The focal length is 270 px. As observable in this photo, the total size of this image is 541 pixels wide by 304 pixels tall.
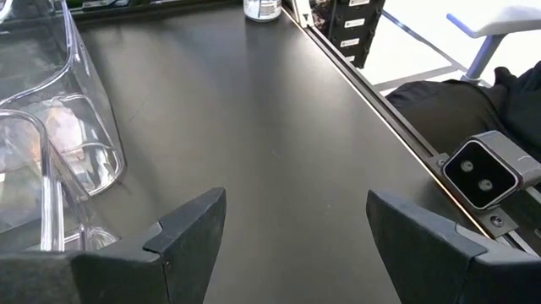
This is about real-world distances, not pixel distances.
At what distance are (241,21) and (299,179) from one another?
295 mm

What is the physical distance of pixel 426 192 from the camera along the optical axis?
23.4 centimetres

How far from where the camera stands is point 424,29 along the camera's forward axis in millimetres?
2162

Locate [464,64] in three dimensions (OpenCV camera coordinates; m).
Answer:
(1.318, -0.622, 1.863)

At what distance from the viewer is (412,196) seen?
23.2cm

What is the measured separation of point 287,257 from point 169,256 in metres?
0.151

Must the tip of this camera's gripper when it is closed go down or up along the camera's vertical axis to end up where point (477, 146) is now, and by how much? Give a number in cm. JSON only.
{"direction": "up", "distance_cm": 2.5}

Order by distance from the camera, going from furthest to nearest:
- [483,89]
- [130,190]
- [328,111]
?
[483,89] → [328,111] → [130,190]

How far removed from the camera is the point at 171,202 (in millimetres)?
223

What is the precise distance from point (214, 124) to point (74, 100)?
0.412ft

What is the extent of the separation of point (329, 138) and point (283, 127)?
4.7 centimetres

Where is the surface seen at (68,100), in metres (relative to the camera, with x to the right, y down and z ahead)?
(-0.128, -0.034, 0.169)

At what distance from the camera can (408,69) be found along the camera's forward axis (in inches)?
72.41

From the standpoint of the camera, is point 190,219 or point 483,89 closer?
point 190,219

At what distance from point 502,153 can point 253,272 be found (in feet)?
0.637

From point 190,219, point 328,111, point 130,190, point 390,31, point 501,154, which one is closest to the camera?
point 190,219

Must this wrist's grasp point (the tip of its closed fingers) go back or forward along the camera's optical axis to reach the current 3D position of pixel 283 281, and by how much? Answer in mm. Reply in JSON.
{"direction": "forward", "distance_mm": 78}

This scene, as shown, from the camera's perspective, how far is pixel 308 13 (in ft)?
1.363

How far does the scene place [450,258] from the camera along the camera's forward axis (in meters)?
0.063

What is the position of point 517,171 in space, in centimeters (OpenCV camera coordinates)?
(16.2, 1.1, 17.9)

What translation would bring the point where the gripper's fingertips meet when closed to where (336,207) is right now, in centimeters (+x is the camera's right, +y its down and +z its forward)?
(4.1, 2.4, 11.5)

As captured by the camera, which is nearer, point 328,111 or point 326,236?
point 326,236

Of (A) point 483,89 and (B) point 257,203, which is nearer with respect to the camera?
(B) point 257,203

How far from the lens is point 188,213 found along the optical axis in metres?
0.080

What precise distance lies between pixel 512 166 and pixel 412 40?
2.283 m

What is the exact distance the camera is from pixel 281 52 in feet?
1.201

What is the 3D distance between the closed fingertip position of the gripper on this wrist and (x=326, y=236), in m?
0.113
